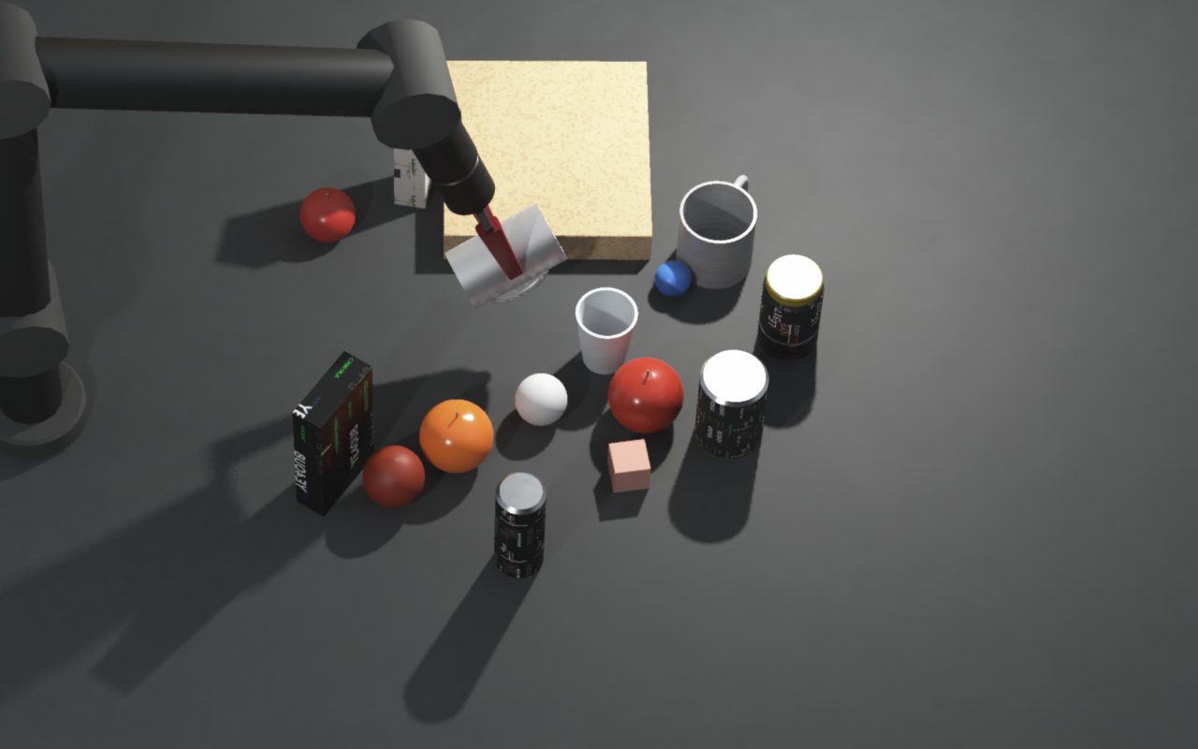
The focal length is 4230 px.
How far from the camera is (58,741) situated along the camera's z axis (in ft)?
14.320

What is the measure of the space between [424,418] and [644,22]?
612mm

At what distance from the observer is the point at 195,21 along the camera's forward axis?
4.908 meters

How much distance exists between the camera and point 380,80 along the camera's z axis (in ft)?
13.959

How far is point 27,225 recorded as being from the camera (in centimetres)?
425.9

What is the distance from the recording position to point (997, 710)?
174.15 inches

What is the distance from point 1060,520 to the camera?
4.560m

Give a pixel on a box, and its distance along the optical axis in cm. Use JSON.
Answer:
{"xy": [333, 433], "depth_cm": 442.9}

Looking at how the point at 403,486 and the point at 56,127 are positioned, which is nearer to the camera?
the point at 403,486

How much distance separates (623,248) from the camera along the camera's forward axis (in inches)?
185.73

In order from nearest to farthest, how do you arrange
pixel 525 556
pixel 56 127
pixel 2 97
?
pixel 2 97
pixel 525 556
pixel 56 127

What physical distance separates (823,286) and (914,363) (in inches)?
5.90

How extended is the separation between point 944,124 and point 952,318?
0.273 meters

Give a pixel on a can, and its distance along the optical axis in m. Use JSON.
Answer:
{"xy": [731, 403], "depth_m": 4.500}

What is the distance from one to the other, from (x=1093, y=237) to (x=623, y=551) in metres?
0.685

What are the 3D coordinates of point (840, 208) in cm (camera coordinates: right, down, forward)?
(27.3, -18.8, 478.7)

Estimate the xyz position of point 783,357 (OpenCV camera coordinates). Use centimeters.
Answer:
(20.4, -1.9, 465.4)

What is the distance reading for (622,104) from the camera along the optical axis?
480.2 cm

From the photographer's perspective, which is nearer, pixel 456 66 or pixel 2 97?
pixel 2 97
